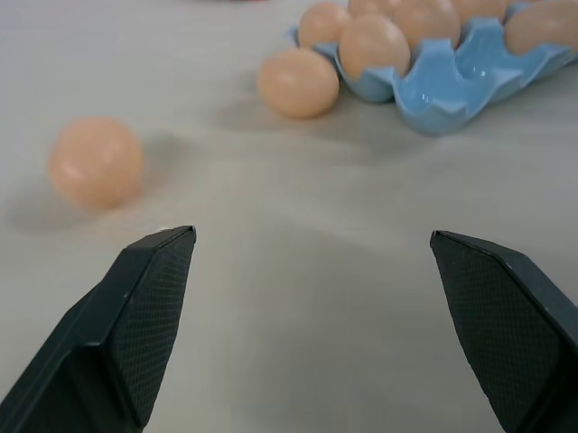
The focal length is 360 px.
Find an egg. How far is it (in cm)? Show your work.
Position in the image: (298, 80)
Edges: (257, 83), (339, 83)
Span in pixels = 339 - 257 = 82 px
True span ≈ 5.2 cm
Depth = focal length · true span / span in pixels = 360 · 5.2 / 82 = 22.8 cm
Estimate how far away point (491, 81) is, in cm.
19.8
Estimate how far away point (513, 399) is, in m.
0.066
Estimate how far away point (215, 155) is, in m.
0.208
